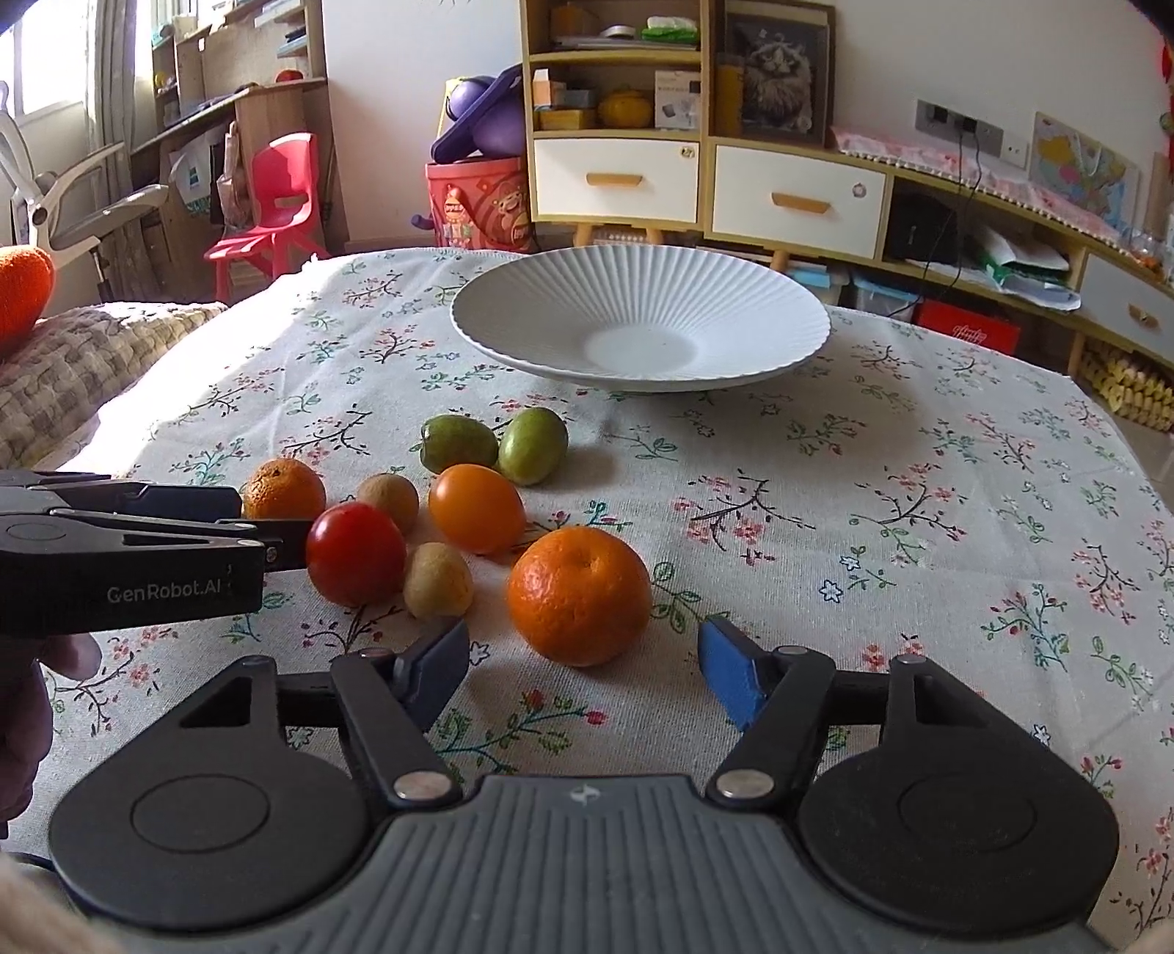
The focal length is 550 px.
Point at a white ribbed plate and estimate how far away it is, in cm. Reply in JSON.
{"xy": [601, 316], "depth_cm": 33.4}
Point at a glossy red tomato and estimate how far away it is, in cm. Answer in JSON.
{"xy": [356, 551], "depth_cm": 16.7}
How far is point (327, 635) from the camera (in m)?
0.169
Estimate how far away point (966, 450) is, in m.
0.247
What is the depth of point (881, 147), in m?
0.855
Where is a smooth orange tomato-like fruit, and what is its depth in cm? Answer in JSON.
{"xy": [475, 505], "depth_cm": 18.7}
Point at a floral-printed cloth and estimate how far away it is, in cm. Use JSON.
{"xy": [915, 492], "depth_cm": 22.3}
